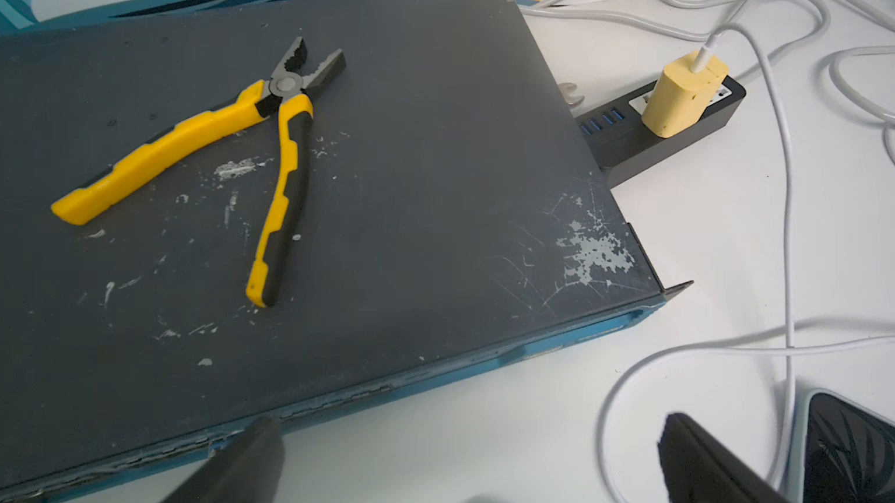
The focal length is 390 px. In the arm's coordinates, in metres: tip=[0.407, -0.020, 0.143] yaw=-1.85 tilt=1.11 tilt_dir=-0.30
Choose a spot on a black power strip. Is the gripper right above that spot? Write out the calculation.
Black power strip: pixel (628, 147)
Going straight down, the gripper lands at: (459, 476)
Error right in the image ~ 0.118 m
Error up in the image ~ 0.183 m
Image right, in the arm's axes = (cos(yaw), sin(yaw)) = (cos(-1.85), sin(-1.85)) = (-0.276, -0.961)
Image up, in the arm's axes = (-sin(yaw), cos(yaw)) = (0.961, -0.276)
Move = error right * image right + error up * image up = 0.118 * (-0.276, -0.961) + 0.183 * (0.961, -0.276) = (0.143, -0.164) m
Goal = tip + move = (0.407, -0.020) + (0.143, -0.164) = (0.550, -0.184) m
Distance to move = sqrt(0.143**2 + (-0.164)**2) = 0.218 m
Lined up (within 0.02 m)? 0.218 >= 0.02, so no
